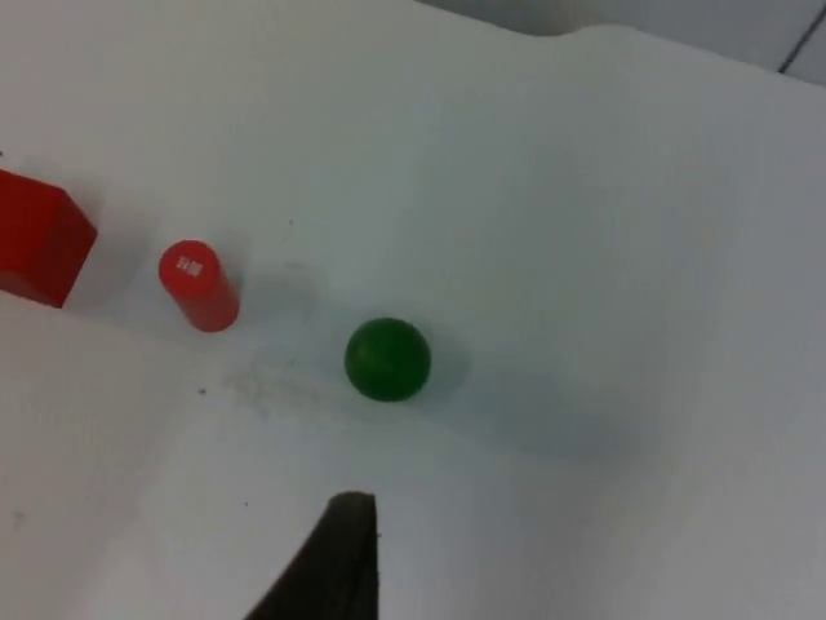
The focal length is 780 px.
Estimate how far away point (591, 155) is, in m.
0.478
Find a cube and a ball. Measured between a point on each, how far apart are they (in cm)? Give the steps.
Cube: pixel (39, 239), depth: about 38.7 cm
Ball: pixel (387, 361), depth: about 39.0 cm
Difference in the image plane: about 18.0 cm
Depth difference = 39.0 - 38.7 = 0.3 cm
Total distance = sqrt(difference in the image plane^2 + depth difference^2) = sqrt(18.0^2 + 0.3^2) = 18.0 cm
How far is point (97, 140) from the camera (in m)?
0.462
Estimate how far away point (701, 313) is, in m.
0.448
